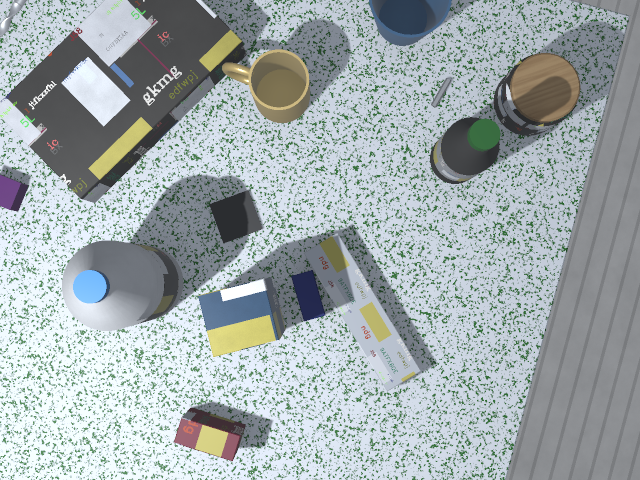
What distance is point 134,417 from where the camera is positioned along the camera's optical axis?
1260 mm

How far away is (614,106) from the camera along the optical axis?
2201 mm

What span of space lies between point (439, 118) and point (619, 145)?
1.04m

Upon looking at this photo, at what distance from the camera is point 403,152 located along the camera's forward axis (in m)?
1.27

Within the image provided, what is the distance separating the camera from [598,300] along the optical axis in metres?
2.19

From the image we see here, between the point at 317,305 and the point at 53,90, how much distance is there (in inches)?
15.18

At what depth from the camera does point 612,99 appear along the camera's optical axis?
7.222ft

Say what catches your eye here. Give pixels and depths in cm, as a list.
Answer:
- mug (275, 84): 126.7 cm

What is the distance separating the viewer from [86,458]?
4.128ft

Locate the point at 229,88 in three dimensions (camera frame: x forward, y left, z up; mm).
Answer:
(1271, 108, 181)

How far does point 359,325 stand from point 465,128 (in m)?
0.27

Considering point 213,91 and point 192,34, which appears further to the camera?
point 213,91

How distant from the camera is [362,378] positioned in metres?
1.26

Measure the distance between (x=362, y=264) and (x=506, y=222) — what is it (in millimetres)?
178

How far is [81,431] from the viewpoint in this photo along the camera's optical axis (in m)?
1.26

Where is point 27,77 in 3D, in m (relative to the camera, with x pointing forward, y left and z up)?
(1.193, 0.327, 0.182)

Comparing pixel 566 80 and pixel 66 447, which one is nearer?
pixel 566 80
